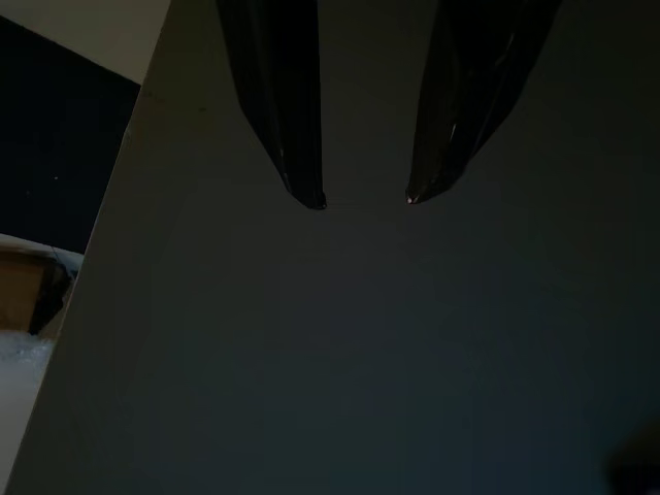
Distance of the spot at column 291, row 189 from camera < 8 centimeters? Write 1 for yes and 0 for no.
0
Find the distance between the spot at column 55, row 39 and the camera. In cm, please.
86.1
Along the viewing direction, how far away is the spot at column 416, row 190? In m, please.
0.107
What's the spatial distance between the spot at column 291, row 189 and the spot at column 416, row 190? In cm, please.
3.2
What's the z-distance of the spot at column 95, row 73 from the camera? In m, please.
0.931
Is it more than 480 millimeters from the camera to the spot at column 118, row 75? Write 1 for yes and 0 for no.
1
